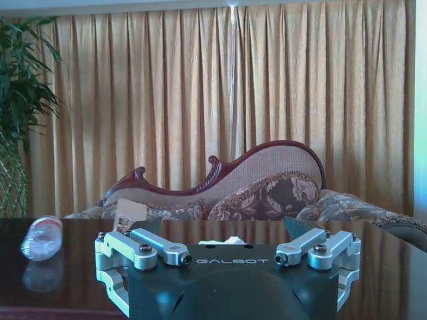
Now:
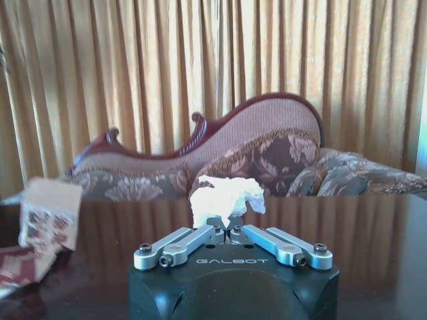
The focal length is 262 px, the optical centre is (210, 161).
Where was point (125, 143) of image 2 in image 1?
[149, 179]
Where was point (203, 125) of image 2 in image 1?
[218, 166]
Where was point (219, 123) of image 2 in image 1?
[232, 165]
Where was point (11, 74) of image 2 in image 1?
[58, 119]
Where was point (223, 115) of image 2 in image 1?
[235, 158]
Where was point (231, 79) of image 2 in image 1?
[243, 127]
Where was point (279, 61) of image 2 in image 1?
[286, 112]
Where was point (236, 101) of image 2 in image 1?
[247, 146]
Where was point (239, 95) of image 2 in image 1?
[250, 141]
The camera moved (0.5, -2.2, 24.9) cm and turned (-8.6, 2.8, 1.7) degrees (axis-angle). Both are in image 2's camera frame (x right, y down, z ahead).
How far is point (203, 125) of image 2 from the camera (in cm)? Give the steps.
Same point in image 1: (218, 166)
Lens distortion: small
Without the rotation = (218, 166) rotated by (8.6, -2.8, -1.7) degrees = (205, 126)
Shift in x = 205 - 203 = 2 px, too small to triangulate
Depth ≈ 170.3 cm
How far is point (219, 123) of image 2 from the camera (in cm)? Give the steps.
Same point in image 1: (232, 165)
Lens distortion: small
Without the rotation = (232, 165) rotated by (8.6, -2.8, -1.7) degrees = (219, 125)
Shift in y = 125 - 123 = 2 px, too small to triangulate
Depth ≈ 170.1 cm
